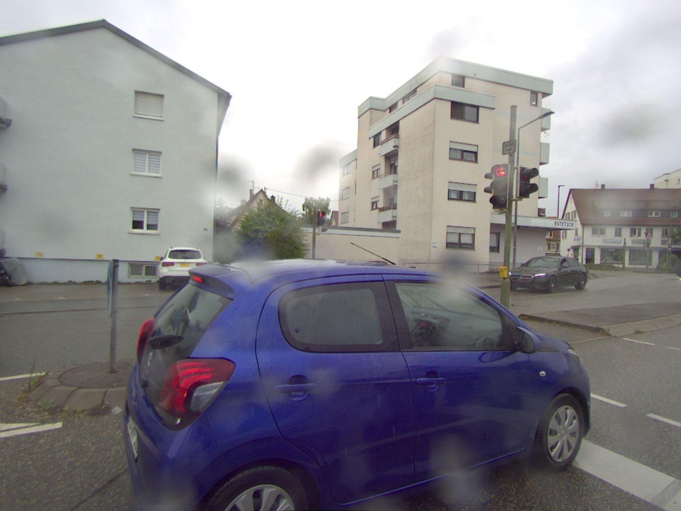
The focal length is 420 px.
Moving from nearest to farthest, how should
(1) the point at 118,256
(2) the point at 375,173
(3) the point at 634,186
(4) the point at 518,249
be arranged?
1. (1) the point at 118,256
2. (4) the point at 518,249
3. (2) the point at 375,173
4. (3) the point at 634,186

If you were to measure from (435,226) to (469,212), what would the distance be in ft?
9.99

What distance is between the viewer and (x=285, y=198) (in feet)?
63.1

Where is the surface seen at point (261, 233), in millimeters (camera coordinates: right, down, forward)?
(-3323, -861, 17485)

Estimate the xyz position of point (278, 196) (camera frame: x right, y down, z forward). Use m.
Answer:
(-2.87, -2.60, 19.16)

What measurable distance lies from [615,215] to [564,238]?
883 cm

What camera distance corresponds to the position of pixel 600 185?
241 ft

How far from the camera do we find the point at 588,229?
6913 centimetres

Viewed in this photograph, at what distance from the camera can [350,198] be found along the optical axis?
48233 millimetres

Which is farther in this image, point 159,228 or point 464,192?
point 464,192

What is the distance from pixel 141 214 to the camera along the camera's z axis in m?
19.5

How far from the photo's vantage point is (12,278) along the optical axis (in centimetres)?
1686

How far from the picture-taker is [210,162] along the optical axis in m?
20.5

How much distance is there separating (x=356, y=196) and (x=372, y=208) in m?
4.00

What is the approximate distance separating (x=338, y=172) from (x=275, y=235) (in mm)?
36824

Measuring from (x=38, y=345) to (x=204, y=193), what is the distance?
9583 millimetres

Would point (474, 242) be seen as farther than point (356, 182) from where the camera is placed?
No

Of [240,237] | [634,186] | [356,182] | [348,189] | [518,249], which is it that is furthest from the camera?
[634,186]

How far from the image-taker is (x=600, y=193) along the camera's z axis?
237 feet

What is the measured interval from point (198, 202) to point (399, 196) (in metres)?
17.7

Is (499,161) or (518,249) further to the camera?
(518,249)

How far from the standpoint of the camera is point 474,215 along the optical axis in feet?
101

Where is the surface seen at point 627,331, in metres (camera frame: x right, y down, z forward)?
(5.66, 1.45, 8.44)
